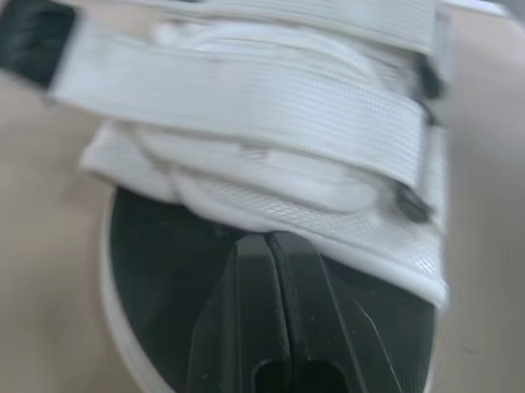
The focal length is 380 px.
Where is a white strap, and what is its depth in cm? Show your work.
Location: (273, 102)
Endpoints: (63, 58), (424, 140)
Span in pixels = sqrt((424 - 63)^2 + (140 - 58)^2) = 370 px
True span: about 10.3 cm
Depth = focal length * true span / span in pixels = 380 * 10.3 / 370 = 10.6 cm
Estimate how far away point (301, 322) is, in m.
0.060
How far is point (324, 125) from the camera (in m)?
0.100
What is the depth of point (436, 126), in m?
0.113
